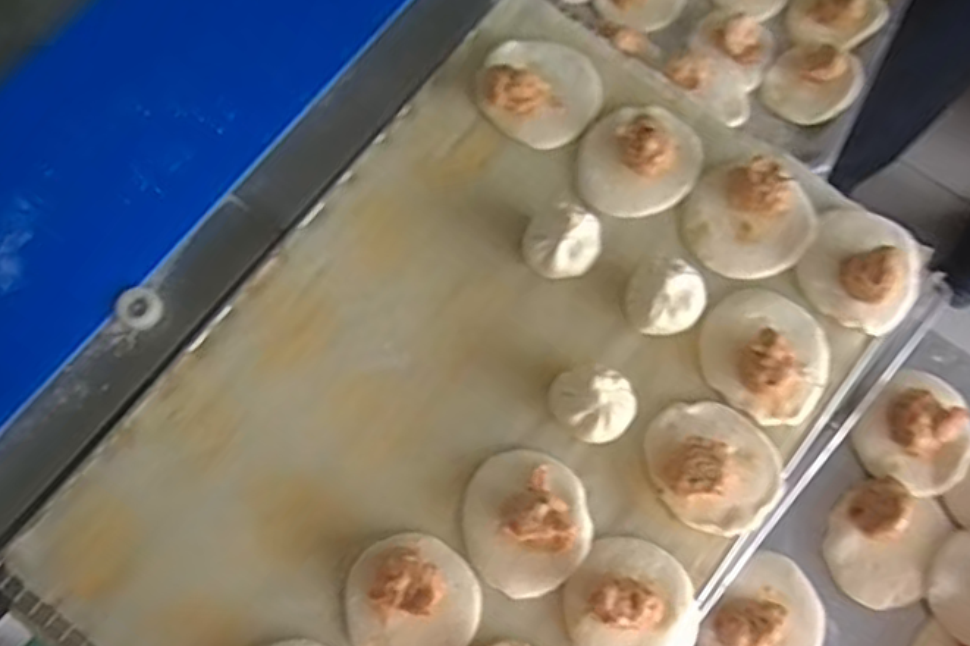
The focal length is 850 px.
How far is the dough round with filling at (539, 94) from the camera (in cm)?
65.5
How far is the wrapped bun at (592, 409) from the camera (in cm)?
59.0
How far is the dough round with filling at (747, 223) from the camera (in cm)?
62.3
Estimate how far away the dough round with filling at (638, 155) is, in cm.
63.6
